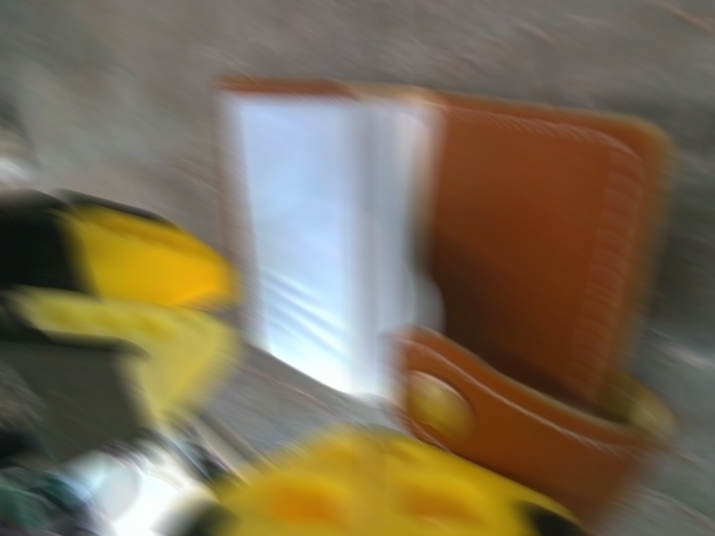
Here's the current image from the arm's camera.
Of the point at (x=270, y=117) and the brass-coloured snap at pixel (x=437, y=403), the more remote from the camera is the point at (x=270, y=117).
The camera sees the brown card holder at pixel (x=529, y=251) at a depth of 9 cm.
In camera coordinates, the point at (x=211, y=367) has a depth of 17 cm.
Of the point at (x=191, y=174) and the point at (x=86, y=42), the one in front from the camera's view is the point at (x=191, y=174).
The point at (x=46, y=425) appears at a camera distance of 15 cm.
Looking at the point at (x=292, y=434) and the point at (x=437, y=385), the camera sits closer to the point at (x=437, y=385).
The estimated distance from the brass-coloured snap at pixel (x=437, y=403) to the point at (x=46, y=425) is 13 cm.
